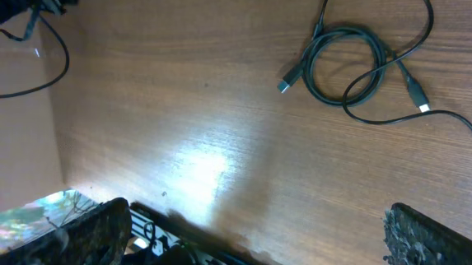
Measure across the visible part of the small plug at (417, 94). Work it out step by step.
Real span ~ 3.8 cm
Opposite edges: (407, 76), (426, 110)
Apparent span = sqrt((426 - 407)**2 + (110 - 76)**2) = 39 px
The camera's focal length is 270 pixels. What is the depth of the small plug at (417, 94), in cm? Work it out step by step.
Depth = focal length * real span / apparent span = 270 * 3.8 / 39 = 26.3 cm
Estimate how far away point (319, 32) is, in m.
0.306
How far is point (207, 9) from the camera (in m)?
0.389
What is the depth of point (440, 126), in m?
0.262
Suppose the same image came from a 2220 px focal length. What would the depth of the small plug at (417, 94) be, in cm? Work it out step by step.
Depth = focal length * real span / apparent span = 2220 * 3.8 / 39 = 216.3 cm
